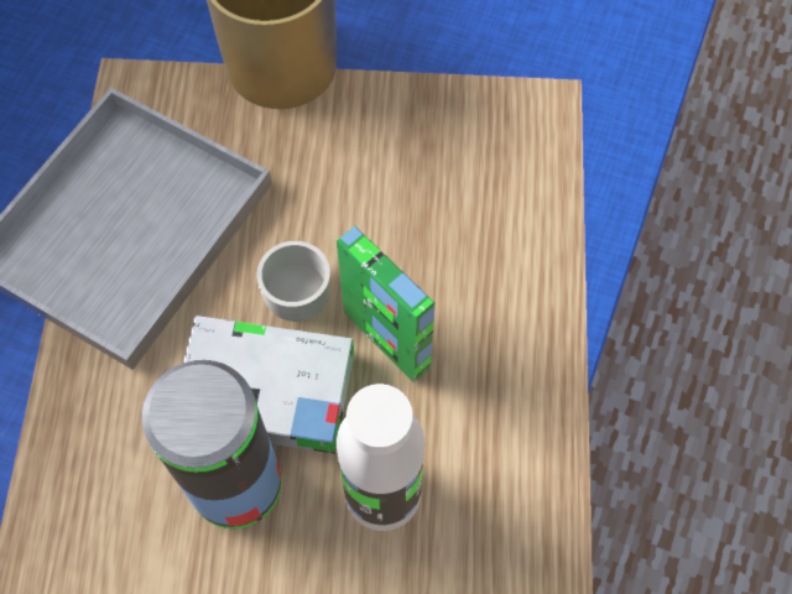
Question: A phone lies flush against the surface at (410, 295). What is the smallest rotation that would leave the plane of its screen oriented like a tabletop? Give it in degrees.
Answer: 0 deg

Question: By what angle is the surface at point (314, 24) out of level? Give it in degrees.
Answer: 90 deg

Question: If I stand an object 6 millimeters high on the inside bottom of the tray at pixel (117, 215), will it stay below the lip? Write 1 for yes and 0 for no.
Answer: 1

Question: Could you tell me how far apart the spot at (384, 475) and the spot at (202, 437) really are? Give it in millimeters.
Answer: 88 millimeters

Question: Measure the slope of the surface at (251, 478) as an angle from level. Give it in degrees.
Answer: 90 deg

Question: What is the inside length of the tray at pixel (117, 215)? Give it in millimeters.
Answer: 147 millimeters

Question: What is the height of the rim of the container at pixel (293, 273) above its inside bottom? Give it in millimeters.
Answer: 24 millimeters

